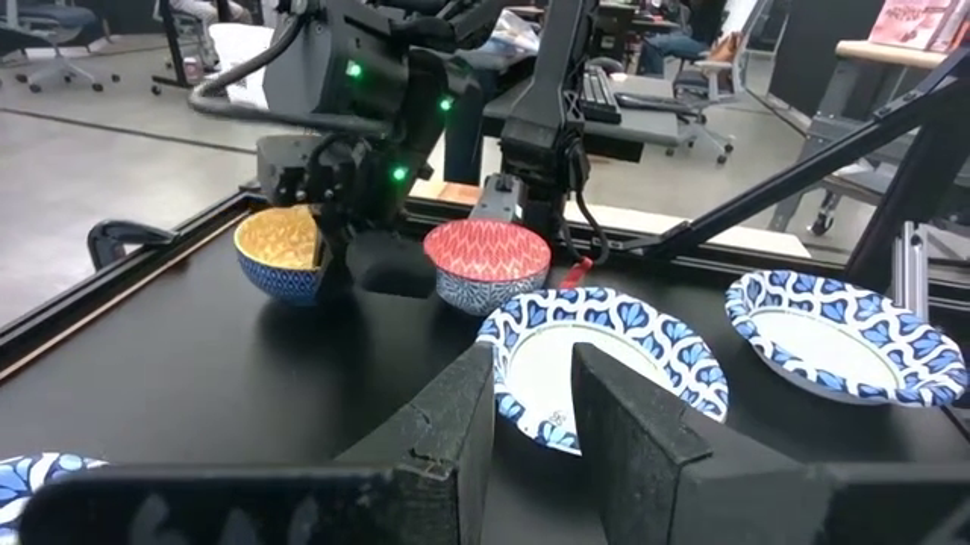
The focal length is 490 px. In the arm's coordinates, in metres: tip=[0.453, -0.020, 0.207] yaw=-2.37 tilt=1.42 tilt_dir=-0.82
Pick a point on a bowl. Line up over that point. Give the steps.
Bowl: at (278, 246)
Where the gripper would land: below the image
Error right in the image ≈ -0.199 m
Error up in the image ≈ 0.344 m
Image right, in the arm's axes = (cos(yaw), sin(yaw)) = (cos(-2.37), sin(-2.37)) = (-0.717, -0.697)
Image up, in the arm's axes = (-sin(yaw), cos(yaw)) = (0.697, -0.717)
Move = error right * image right + error up * image up = -0.199 * (-0.717, -0.697) + 0.344 * (0.697, -0.717) = (0.382, -0.108) m
Goal = tip + move = (0.453, -0.020) + (0.382, -0.108) = (0.835, -0.128) m
Distance to move = sqrt(0.382^2 + (-0.108)^2) = 0.397 m
Lined up already (within 0.02 m)? 0.397 >= 0.02, so no
